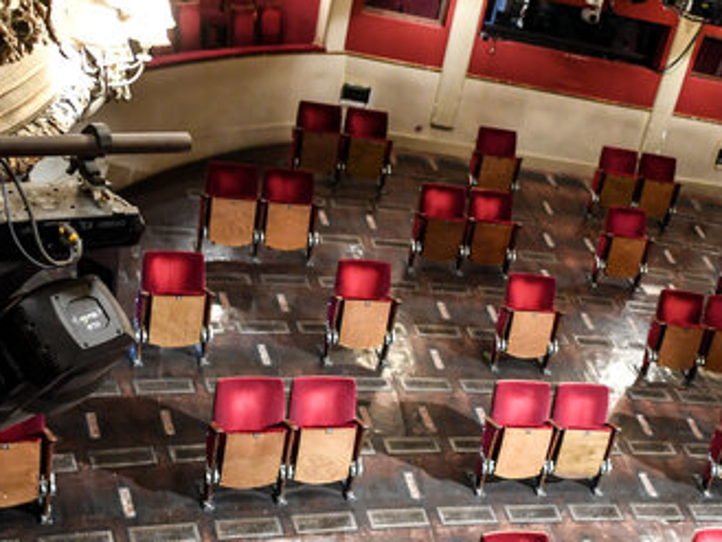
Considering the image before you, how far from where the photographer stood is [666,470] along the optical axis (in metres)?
6.71

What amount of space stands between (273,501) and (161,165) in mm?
4220

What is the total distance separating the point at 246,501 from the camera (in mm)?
5852

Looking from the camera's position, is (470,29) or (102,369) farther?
(470,29)

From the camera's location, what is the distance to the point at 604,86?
36.2 ft

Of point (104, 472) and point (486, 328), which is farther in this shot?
point (486, 328)

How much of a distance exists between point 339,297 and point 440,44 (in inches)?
186

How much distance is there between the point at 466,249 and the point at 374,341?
5.80ft

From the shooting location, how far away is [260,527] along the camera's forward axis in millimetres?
5682

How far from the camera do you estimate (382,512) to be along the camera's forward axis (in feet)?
19.4

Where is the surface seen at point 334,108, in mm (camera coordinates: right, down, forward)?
(-225, -1495, 9283)

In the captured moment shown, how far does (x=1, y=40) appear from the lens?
3055mm

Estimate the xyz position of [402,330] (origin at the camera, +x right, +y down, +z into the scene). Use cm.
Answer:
(33, 44, 756)

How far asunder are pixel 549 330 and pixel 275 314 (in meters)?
1.98

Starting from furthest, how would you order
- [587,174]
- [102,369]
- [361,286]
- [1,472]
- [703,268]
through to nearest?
[587,174] > [703,268] > [361,286] > [1,472] > [102,369]

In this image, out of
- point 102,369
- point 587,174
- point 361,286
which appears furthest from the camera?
point 587,174

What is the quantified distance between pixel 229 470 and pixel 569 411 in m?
2.08

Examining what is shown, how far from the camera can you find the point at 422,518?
5.93 meters

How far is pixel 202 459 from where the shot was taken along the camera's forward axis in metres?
6.05

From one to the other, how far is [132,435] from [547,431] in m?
2.43

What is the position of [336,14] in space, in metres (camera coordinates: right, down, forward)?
(-0.23, -2.61, 10.23)

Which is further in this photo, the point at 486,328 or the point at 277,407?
the point at 486,328

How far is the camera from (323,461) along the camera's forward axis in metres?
5.74
